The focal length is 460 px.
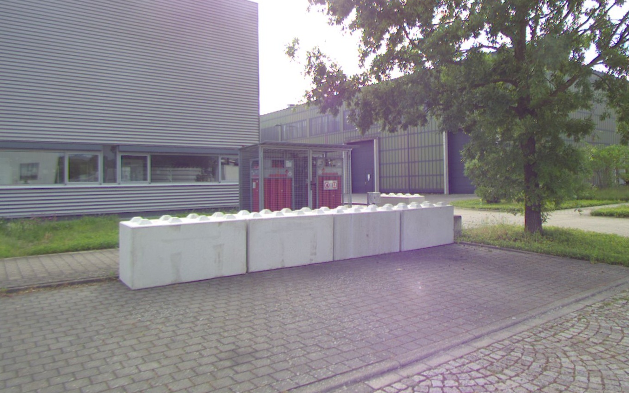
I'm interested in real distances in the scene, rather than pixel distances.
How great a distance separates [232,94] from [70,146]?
19.9ft

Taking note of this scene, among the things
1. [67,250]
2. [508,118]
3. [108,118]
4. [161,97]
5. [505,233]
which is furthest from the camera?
[161,97]

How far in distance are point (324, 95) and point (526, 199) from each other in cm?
501

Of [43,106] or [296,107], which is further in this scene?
[43,106]

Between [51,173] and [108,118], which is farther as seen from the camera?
[51,173]

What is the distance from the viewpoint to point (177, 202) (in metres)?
17.6

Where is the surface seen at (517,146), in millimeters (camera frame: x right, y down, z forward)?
(4564, -1071, 9987)

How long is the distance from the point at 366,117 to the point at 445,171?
27.2m

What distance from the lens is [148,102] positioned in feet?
55.7

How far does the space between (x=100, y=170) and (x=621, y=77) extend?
50.4ft

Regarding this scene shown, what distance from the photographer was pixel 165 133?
1734 cm

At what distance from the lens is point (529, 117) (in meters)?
8.91

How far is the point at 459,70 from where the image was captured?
25.5ft

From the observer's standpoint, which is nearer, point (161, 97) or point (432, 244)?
point (432, 244)

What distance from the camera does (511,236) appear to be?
983 centimetres

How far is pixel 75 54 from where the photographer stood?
15629 mm

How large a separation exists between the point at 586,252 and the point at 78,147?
15.0m

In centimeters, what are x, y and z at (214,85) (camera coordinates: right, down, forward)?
(-390, -422, 1839)

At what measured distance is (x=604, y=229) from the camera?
11.6 m

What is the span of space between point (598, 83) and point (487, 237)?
12.6ft

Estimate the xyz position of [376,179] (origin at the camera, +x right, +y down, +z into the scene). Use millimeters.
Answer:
(5786, -1567, 42588)

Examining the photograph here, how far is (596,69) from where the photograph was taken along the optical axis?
7723 mm

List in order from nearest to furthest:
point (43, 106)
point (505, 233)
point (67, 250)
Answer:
1. point (67, 250)
2. point (505, 233)
3. point (43, 106)
